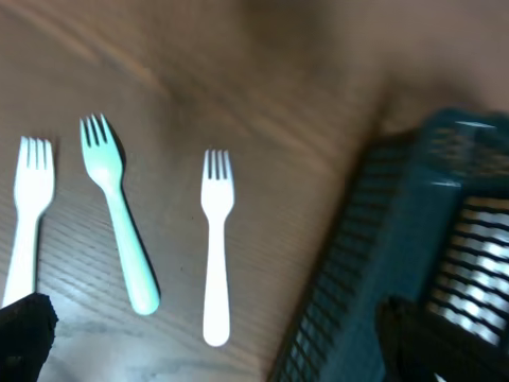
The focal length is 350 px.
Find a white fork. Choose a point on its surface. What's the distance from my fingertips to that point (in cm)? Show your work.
Where the fingertips would meet: at (208, 313), depth ≈ 9.5 cm
White fork: at (216, 178), depth ≈ 27.5 cm
Ahead = object depth - fingertip depth = 27.5 - 9.5 = 18.0 cm
Right of the fingertips ≈ 0.5 cm
Down from the fingertips ≈ -4.4 cm
Straight-line distance = √(ahead² + right² + down²) = √(18.0² + 0.5² + (-4.4)²) = 18.5 cm
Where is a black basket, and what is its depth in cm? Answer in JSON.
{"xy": [436, 242], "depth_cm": 30.8}
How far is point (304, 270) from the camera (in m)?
0.297
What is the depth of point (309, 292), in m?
0.286
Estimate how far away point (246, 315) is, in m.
0.291
